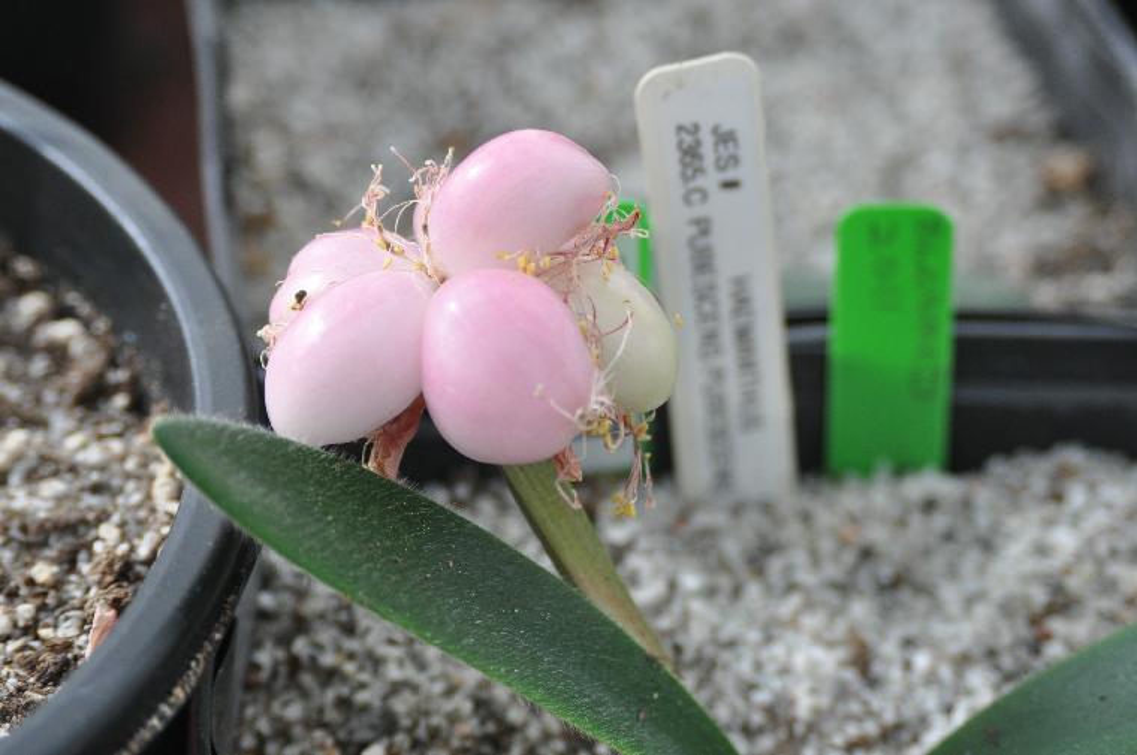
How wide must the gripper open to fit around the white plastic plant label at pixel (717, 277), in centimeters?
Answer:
Best guess: 1.6 centimetres.
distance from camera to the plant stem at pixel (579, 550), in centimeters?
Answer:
I'd say 23.0 centimetres.
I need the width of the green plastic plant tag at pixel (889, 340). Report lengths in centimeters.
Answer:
Approximately 1.8 centimetres.
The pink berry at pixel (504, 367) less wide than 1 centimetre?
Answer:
No.
